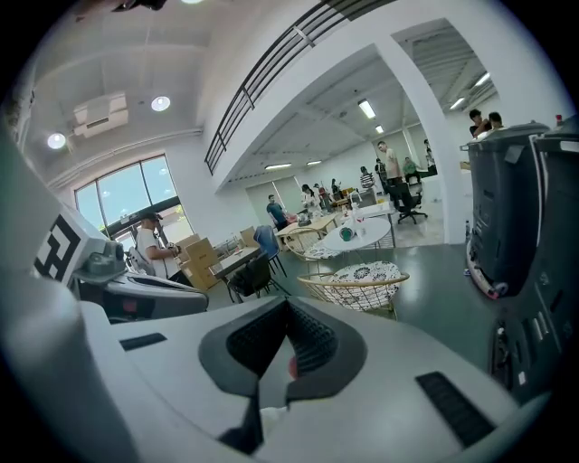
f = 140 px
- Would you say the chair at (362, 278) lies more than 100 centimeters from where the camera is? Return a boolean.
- false
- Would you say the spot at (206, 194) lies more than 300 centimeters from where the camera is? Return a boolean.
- true
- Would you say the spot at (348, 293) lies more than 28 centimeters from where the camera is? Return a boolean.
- true
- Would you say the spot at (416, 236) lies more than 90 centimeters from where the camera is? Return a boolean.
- true
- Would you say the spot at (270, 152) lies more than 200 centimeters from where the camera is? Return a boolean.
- true
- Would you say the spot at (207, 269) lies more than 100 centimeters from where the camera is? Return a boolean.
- true
